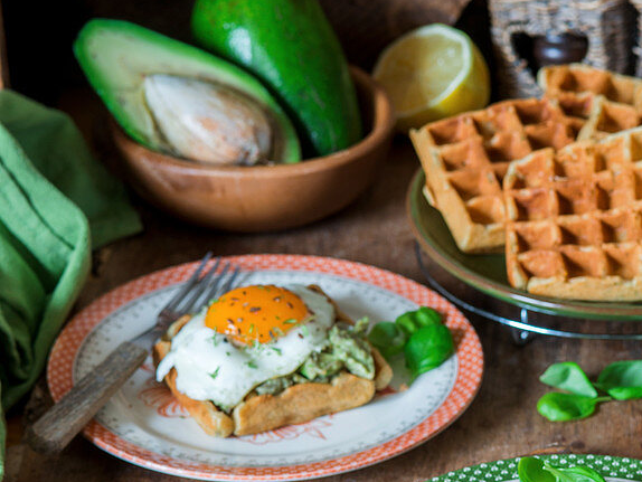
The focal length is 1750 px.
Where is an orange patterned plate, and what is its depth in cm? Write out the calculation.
Location: (289, 446)
Opposite edges: (48, 384), (480, 376)
Apparent span = sqrt((480 - 48)^2 + (384 - 376)^2) = 432 px
True span: about 20.4 cm
Distance = focal length * true span / apparent span = 1750 * 20.4 / 432 = 82.6 cm
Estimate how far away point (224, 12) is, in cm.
99.5
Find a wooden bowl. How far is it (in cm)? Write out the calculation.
Location: (264, 180)
Opposite edges: (138, 192), (387, 153)
Apparent span = sqrt((387 - 138)^2 + (192 - 153)^2) = 252 px
True span: about 13.9 cm
Distance = focal length * true span / apparent span = 1750 * 13.9 / 252 = 96.5 cm
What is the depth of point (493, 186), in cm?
91.9
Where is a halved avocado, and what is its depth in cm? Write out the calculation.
Location: (162, 55)
Opposite edges: (74, 45), (295, 131)
Apparent span = sqrt((295 - 74)^2 + (131 - 45)^2) = 237 px
True span: about 13.2 cm
Distance = focal length * true span / apparent span = 1750 * 13.2 / 237 = 97.5 cm
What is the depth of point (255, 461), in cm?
79.1
